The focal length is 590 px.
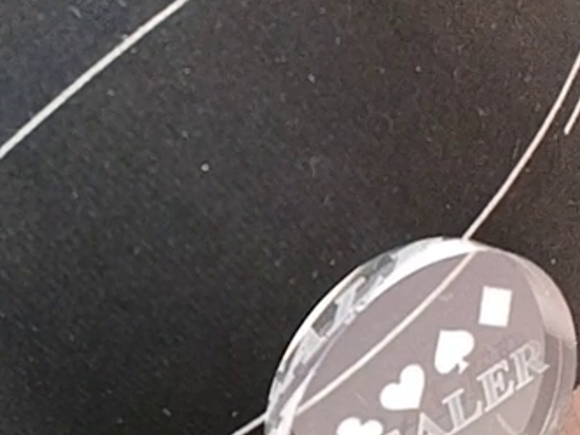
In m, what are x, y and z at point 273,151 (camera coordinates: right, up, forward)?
(-0.002, 0.009, 0.084)

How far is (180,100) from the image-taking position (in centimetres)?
7.8

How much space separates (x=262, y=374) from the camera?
89mm

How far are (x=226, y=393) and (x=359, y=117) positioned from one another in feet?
0.152

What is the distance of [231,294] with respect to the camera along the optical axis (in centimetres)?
8.5

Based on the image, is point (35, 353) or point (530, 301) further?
point (530, 301)

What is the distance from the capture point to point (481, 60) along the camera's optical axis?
9.5cm

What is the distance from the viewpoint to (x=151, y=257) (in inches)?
3.14

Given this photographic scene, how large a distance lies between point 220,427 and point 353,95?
0.055m

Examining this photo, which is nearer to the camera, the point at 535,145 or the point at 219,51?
the point at 219,51

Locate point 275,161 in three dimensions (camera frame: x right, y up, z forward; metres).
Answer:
(-0.002, 0.008, 0.084)

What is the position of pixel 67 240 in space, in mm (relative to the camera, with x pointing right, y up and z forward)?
(-30, -3, 75)

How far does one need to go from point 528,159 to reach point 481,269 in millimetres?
23

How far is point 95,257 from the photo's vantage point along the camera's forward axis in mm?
77

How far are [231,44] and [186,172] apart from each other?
0.019 metres

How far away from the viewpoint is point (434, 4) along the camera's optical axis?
9.0cm

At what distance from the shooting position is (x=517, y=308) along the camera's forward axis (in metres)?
0.099

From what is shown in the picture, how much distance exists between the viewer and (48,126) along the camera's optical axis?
0.236 feet

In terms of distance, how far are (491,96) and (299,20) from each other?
0.119 feet

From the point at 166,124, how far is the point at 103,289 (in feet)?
0.079
